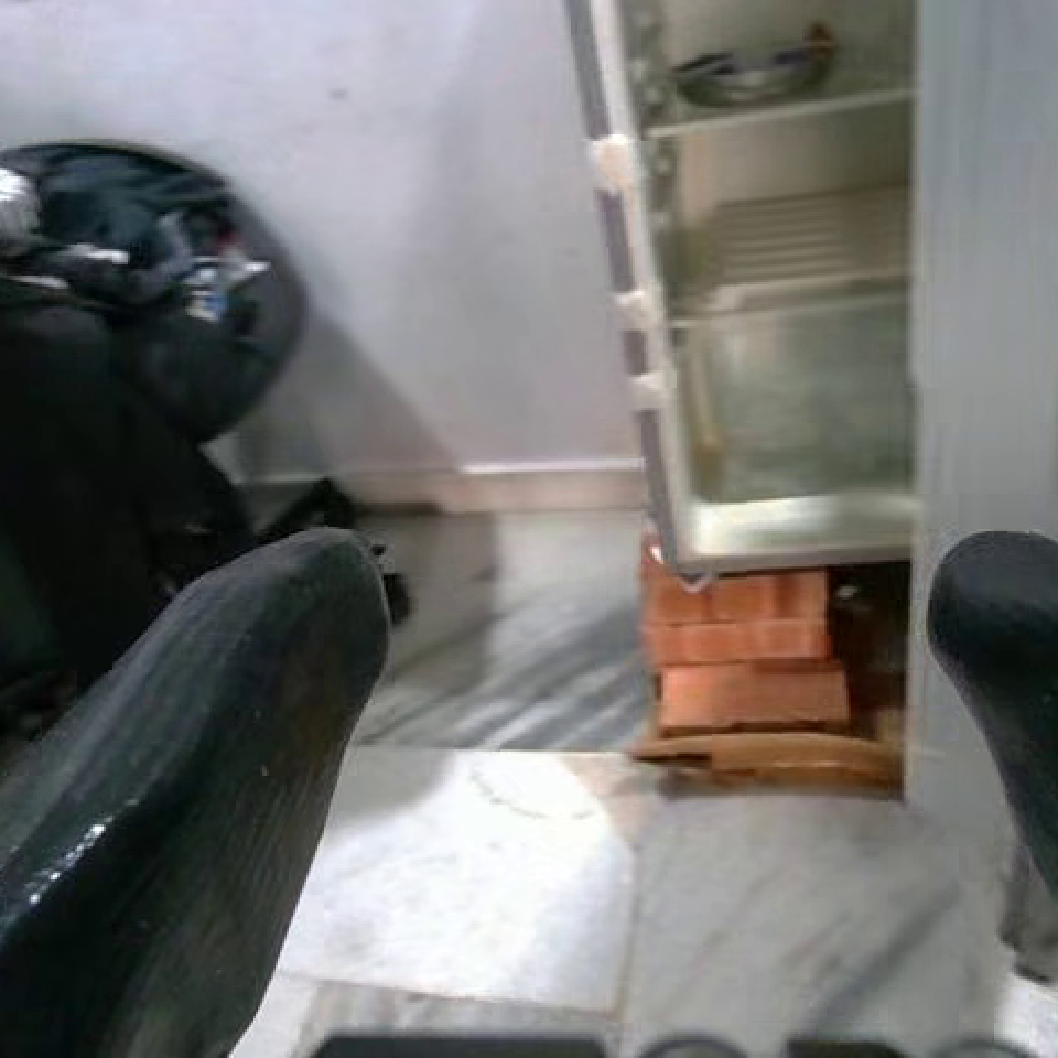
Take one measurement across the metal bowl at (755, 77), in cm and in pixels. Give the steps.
Real size ≈ 13.6 cm
Edges: (674, 84), (826, 71)
Size in pixels = √((826 - 674)² + (84 - 71)²) = 153 px
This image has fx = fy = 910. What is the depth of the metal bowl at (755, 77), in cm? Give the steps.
Depth = focal length · real size / size in pixels = 910 · 13.6 / 153 = 80.9 cm
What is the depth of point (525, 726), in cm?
109.8
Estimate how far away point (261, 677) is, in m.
0.071
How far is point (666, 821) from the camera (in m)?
0.959
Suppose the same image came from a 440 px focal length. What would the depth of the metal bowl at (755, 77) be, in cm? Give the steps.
Depth = focal length · real size / size in pixels = 440 · 13.6 / 153 = 39.1 cm
